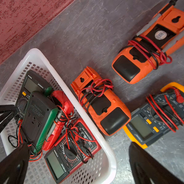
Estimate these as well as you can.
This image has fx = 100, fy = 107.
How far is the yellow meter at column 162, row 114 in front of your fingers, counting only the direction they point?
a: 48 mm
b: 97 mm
b
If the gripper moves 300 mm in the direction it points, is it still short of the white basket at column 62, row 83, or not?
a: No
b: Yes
a
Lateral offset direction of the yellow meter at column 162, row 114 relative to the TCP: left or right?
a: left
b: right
b
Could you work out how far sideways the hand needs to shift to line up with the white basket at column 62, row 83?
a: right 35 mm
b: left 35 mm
b
